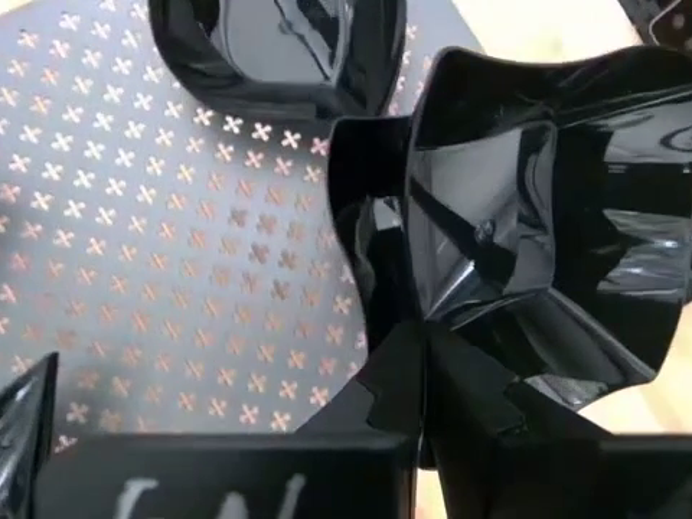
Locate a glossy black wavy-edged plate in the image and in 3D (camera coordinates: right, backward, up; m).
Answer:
[551, 232], at (0.063, -0.138, 0.008)

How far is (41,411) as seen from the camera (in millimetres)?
146

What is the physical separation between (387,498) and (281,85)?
0.153 m

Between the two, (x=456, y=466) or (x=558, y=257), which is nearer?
(x=456, y=466)

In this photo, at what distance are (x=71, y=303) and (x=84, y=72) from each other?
0.086m

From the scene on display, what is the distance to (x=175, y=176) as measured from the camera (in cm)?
17.7

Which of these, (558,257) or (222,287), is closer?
(558,257)

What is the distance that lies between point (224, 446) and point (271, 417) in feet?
0.453

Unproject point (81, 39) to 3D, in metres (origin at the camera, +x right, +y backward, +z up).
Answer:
(-0.099, -0.183, 0.083)

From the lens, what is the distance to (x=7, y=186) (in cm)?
17.5

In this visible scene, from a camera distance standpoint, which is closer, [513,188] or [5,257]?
[513,188]

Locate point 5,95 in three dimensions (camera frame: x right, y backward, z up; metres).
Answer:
(-0.124, -0.180, 0.060)

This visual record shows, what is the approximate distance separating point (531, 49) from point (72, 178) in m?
0.317

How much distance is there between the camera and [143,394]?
0.166m

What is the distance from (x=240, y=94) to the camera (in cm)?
16.2

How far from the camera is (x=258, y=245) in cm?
17.4

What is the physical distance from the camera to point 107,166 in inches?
6.96

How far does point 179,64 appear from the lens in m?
0.159
